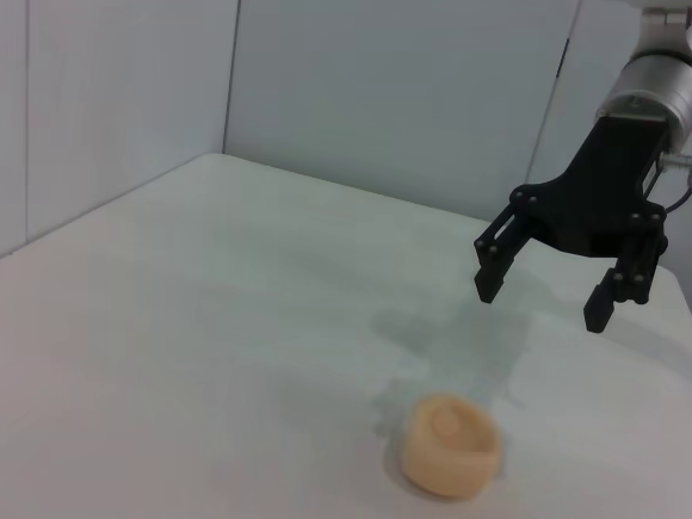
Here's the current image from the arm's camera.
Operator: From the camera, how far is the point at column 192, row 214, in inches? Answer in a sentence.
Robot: The depth of the point at column 192, row 214 is 29.1 inches.
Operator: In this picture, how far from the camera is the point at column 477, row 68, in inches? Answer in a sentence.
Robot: The distance from the camera to the point at column 477, row 68 comes out to 33.8 inches.
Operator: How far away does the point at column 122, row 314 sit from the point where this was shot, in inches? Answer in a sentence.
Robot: From the lens, the point at column 122, row 314 is about 21.3 inches away.
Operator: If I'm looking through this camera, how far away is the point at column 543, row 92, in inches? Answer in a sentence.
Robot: Relative to the camera, the point at column 543, row 92 sits at a depth of 33.6 inches.
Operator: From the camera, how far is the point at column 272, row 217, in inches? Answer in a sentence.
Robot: The z-distance from the camera to the point at column 272, row 217 is 30.5 inches.
